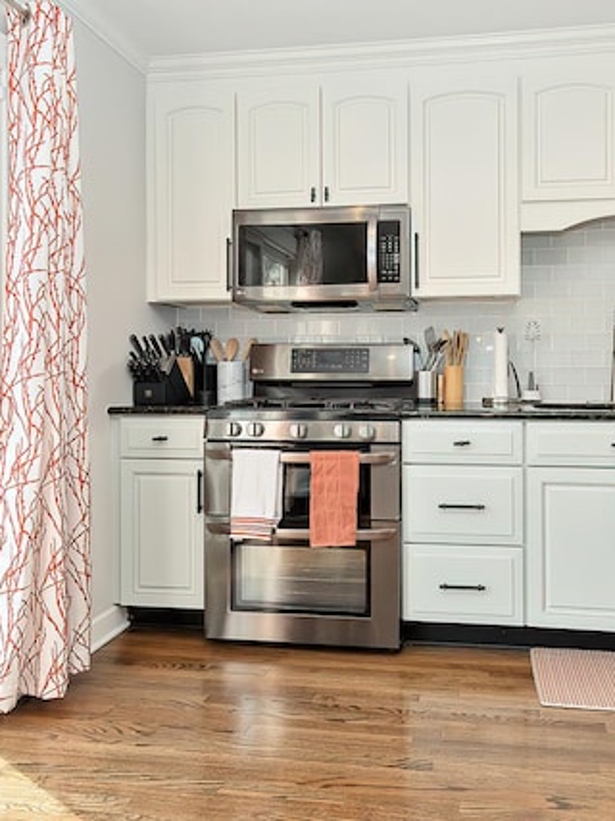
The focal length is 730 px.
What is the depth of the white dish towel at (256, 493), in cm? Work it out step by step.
Endpoints: (257, 448), (255, 537)
Actual size ≈ 34.9 cm
Size in the image = √((257 - 255)² + (537 - 448)²) = 89 px
Depth = focal length × actual size / size in the image = 730 × 34.9 / 89 = 286.3 cm
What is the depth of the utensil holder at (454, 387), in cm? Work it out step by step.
Endpoints: (452, 364), (454, 410)
Actual size ≈ 20.7 cm
Size in the image = √((454 - 452)² + (410 - 364)²) = 46 px
Depth = focal length × actual size / size in the image = 730 × 20.7 / 46 = 328.5 cm
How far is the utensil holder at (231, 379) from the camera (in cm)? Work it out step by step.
Endpoints: (233, 360), (233, 402)
Actual size ≈ 20.1 cm
Size in the image = 402 - 360 = 42 px
Depth = focal length × actual size / size in the image = 730 × 20.1 / 42 = 349.4 cm
